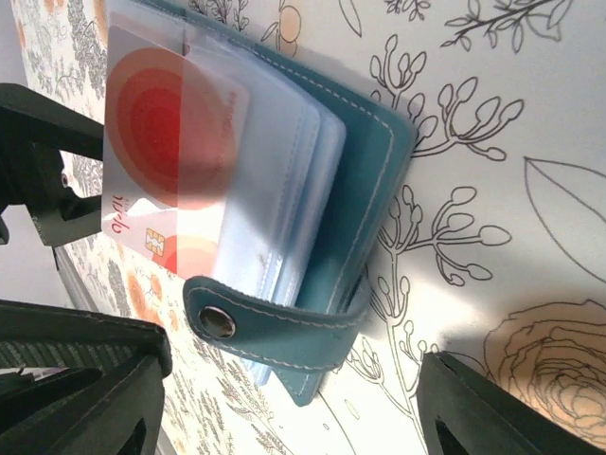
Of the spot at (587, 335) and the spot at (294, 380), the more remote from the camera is the spot at (294, 380).
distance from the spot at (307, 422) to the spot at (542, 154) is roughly 122 mm
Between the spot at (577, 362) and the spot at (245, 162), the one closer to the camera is the spot at (577, 362).
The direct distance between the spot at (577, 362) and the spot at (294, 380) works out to 82 mm.
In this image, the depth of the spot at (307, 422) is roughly 148 mm.
